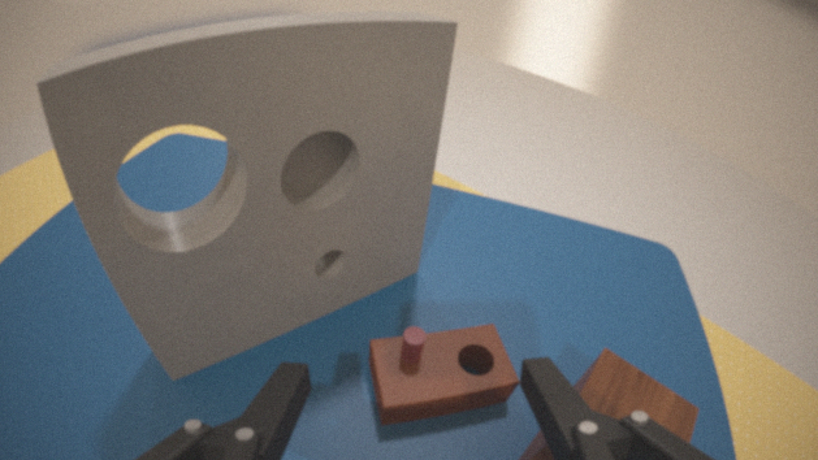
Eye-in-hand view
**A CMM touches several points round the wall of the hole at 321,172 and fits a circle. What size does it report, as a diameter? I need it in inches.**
1.4 in

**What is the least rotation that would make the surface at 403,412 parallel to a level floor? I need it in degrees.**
90°

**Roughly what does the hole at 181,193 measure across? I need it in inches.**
1.9 in

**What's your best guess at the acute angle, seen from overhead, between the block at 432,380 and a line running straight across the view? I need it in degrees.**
13°

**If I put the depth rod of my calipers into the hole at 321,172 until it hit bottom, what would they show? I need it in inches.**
0.5 in

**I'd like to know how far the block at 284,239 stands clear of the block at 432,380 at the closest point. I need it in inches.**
1.5 in

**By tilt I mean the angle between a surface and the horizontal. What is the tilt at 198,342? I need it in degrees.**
90°

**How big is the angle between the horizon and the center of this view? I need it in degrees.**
38°

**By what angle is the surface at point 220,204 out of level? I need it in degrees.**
38°

